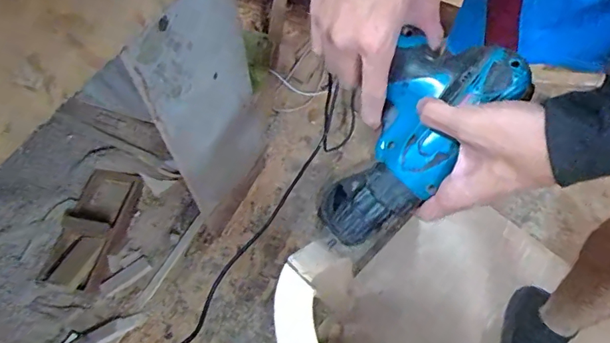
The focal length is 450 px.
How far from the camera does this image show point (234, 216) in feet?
3.098

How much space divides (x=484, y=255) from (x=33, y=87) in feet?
2.691

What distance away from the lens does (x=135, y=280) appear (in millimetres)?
873

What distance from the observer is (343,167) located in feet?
3.299

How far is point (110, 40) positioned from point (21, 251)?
0.644 meters

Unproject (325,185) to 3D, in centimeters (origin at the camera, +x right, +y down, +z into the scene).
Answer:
(4.5, 3.0, 98.8)

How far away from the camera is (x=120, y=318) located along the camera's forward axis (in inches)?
32.61

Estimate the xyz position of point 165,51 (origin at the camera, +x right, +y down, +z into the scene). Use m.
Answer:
(-0.167, -0.143, 0.537)

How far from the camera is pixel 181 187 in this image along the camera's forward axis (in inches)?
37.94

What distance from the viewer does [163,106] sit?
57.8cm

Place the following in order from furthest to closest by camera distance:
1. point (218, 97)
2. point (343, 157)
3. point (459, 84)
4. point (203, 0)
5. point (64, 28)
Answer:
point (343, 157)
point (218, 97)
point (203, 0)
point (64, 28)
point (459, 84)

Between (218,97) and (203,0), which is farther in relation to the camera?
(218,97)

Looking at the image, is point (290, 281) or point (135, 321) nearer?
point (290, 281)

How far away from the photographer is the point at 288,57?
3.750 feet

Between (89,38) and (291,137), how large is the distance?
673mm

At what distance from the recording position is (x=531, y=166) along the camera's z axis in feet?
0.879

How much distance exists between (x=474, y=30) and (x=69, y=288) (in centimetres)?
80.4

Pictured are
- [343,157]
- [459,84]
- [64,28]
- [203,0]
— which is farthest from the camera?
[343,157]

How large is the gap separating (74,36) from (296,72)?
0.779 m

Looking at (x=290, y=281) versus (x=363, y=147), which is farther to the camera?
(x=363, y=147)

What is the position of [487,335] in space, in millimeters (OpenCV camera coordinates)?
(326, 293, 804)

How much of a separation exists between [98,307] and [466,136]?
0.791 meters

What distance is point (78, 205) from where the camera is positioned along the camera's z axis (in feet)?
3.006
